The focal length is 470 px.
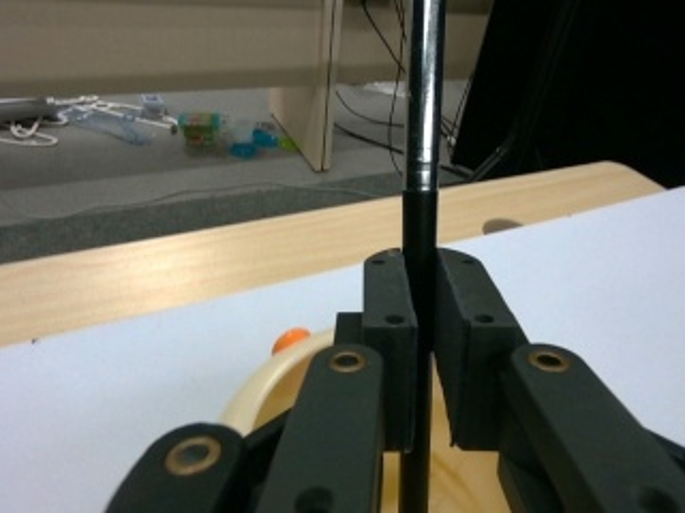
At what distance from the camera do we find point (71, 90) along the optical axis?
4.134 ft

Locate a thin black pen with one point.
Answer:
(420,161)

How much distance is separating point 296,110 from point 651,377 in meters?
1.630

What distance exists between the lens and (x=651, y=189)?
1.592ft

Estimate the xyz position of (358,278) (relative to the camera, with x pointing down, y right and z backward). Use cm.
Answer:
(1.5, 1.1, -30.9)

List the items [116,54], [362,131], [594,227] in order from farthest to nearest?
1. [362,131]
2. [116,54]
3. [594,227]

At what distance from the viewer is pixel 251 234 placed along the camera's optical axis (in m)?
0.378

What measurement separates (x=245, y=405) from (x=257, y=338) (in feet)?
0.541

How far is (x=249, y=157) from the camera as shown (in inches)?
69.11

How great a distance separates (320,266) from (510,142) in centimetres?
113.3

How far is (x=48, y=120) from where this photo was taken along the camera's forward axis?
184.1 cm

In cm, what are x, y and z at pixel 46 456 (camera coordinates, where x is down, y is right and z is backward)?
(8.6, -12.7, -21.0)

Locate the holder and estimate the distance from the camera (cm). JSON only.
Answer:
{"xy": [260, 394], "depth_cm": 10.5}

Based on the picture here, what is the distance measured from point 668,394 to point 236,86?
4.503 ft

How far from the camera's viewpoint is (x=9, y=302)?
305 millimetres

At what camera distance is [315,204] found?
1554 millimetres

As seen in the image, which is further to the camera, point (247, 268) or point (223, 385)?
point (247, 268)

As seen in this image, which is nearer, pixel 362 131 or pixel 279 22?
pixel 279 22

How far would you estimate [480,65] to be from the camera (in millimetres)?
1223
